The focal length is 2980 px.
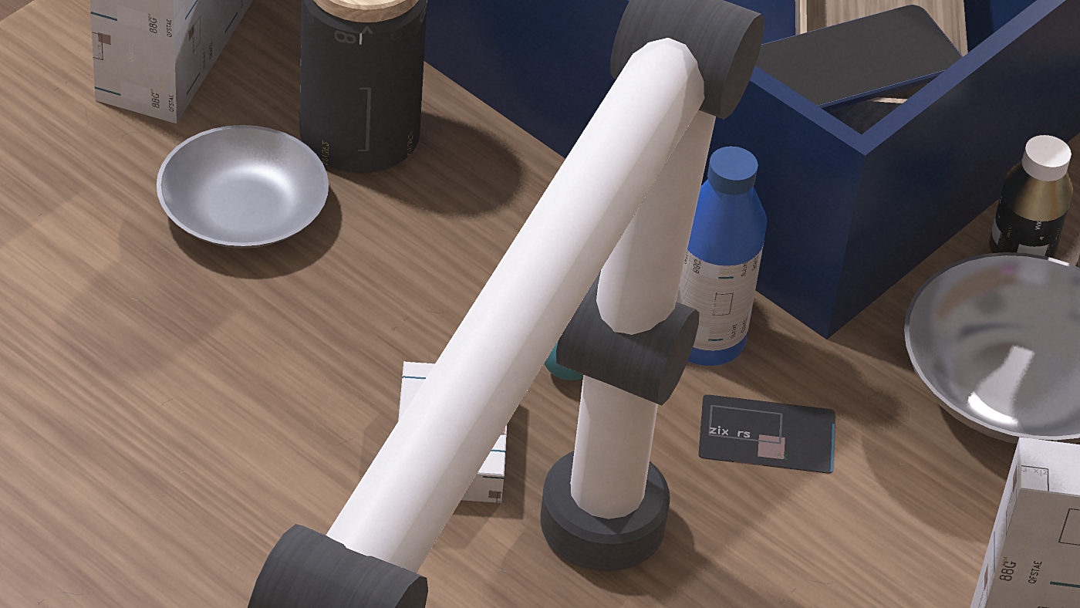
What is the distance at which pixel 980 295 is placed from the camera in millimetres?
1983

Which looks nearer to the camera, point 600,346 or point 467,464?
point 467,464

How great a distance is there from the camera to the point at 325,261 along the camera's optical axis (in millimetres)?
1988

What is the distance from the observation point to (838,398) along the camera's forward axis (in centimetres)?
193.7

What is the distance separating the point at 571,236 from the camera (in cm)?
148.9

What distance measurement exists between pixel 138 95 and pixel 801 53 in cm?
46.2

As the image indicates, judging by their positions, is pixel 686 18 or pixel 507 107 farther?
pixel 507 107

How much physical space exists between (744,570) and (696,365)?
17.0 centimetres

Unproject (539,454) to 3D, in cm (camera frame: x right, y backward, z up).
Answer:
(0.0, -188.7, -9.5)

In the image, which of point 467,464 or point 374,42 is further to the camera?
point 374,42

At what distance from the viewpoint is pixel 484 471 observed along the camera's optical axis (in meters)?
1.838

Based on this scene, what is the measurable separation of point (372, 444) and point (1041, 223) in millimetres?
470

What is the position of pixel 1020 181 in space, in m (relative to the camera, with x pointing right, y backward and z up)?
(0.317, -1.966, 0.081)

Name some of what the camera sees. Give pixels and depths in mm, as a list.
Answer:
- bowl (1001, 345): 1974 mm

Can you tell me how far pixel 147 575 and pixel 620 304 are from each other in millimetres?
347

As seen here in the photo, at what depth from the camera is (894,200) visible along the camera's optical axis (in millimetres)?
1926

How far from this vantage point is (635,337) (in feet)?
5.555

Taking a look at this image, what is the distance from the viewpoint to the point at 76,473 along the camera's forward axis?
185.0 cm
